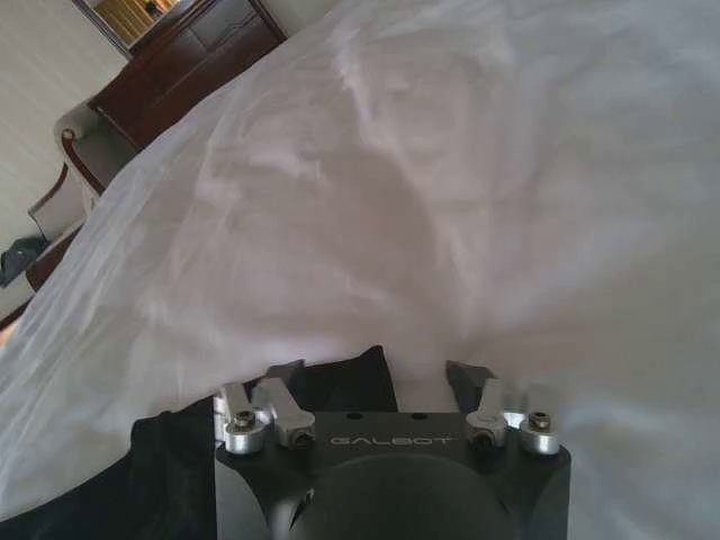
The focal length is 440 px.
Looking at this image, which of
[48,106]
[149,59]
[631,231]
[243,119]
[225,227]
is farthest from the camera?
[48,106]

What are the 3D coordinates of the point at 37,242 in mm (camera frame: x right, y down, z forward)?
(-2415, -240, 3317)

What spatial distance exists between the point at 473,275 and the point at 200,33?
275.3 centimetres

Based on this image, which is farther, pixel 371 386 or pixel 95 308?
pixel 95 308

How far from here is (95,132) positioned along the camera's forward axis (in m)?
2.607

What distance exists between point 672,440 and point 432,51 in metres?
0.388

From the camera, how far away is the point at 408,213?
291 millimetres

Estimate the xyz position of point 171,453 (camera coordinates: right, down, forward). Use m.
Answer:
(-0.112, 0.110, 0.268)

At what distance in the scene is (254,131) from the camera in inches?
25.16

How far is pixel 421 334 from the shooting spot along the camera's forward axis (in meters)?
0.223

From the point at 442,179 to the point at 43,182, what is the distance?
3.794 metres

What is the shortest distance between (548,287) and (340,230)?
16.6cm

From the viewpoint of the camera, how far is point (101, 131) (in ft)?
8.806

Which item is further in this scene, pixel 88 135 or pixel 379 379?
pixel 88 135

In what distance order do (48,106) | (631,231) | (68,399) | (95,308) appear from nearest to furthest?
(631,231) → (68,399) → (95,308) → (48,106)

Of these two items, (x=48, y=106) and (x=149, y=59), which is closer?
(x=149, y=59)

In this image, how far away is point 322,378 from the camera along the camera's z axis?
24.1cm

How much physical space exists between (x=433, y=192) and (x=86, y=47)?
3.353m

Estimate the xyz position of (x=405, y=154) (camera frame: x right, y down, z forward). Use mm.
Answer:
(38, -91, 337)

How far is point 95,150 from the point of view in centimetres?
259.4

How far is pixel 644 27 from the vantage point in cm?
26.1

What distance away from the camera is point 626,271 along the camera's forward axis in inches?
6.94

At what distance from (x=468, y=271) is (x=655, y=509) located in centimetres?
12.9
